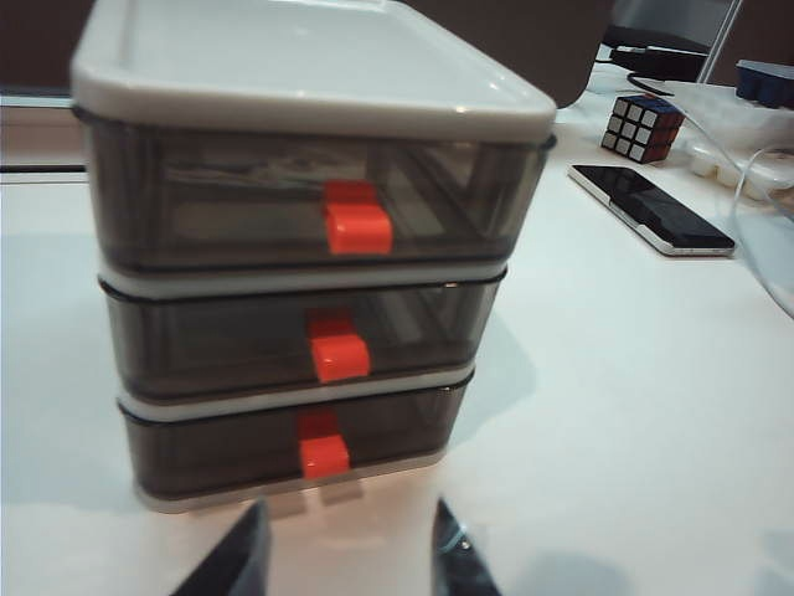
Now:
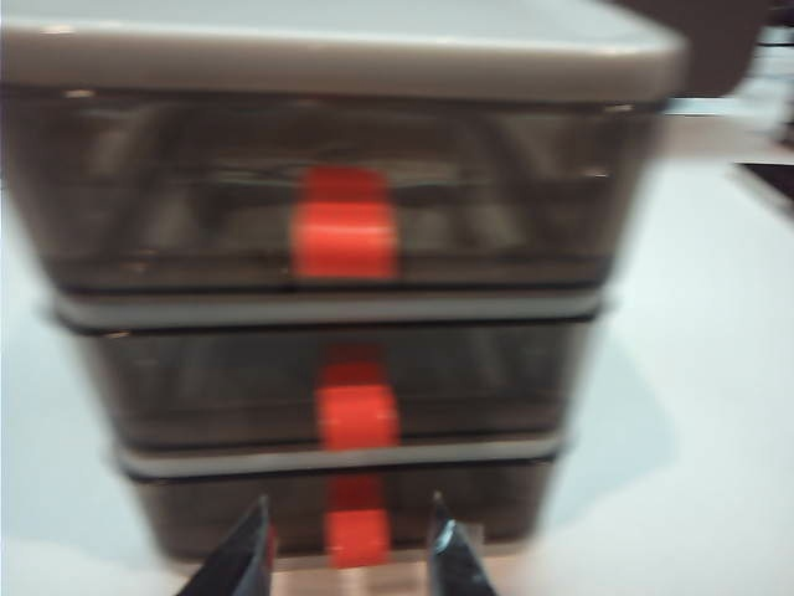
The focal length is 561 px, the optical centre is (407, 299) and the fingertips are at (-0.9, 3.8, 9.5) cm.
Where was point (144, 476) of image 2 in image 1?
[154, 420]
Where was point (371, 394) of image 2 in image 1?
[351, 340]
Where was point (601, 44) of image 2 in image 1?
[515, 106]
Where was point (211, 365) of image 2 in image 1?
[210, 329]
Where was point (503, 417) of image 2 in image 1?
[433, 355]
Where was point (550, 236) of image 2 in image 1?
[469, 225]
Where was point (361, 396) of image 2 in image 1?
[345, 343]
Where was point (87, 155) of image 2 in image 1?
[150, 170]
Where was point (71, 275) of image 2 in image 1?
[132, 257]
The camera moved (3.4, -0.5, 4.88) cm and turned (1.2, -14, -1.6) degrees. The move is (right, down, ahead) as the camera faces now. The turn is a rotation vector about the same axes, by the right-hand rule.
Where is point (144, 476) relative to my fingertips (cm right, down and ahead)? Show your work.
Same point in image 1: (154, 420)
Lens distortion: small
Corrected for the turn = (154, 420) rotated by (-1.2, 14, 1.6) degrees = (301, 418)
Parallax in x = 301 − 144 = 157 px
Pixels from centre = 301 − 407 = -106 px
Depth = (focal length × move right − pixels from centre × move ahead) / parallax = (561 × 3.4 − (-106) × 4.88) / 157 = (1907.4 − (-517.28)) / 157 = 2424.68 / 157 = 15.4 cm
Right of the camera = (x − centre x) × depth / focal length = (144 − 407) × 15.4 / 561 = -7.2 cm
Down from the camera = (y − centre y) × depth / focal length = (476 − 299) × 15.4 / 561 = 4.9 cm
From the fingertips = (right, down, depth) − fingertips = (-7.2, 4.9, 15.4) − (-0.9, 3.8, 9.5) = (-6.3, 1.1, 5.9) cm
Between the fingers? no
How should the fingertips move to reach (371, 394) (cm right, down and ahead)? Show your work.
Same point in image 1: (351, 340)
Lens distortion: small
Corrected for the turn = (351, 340) rotated by (-1.2, 14, 1.6) degrees = (488, 352)
Parallax in x = 488 − 371 = 117 px
Pixels from centre = 488 − 407 = 81 px
Depth = (focal length × move right − pixels from centre × move ahead) / parallax = (561 × 3.4 − 81 × 4.88) / 117 = (1907.4 − 395.28) / 117 = 1512.12 / 117 = 12.9 cm
Right of the camera = (x − centre x) × depth / focal length = (371 − 407) × 12.9 / 561 = -0.8 cm
Down from the camera = (y − centre y) × depth / focal length = (394 − 299) × 12.9 / 561 = 2.2 cm
From the fingertips = (right, down, depth) − fingertips = (-0.8, 2.2, 12.9) − (-0.9, 3.8, 9.5) = (0.1, -1.6, 3.4) cm
Between the fingers? no
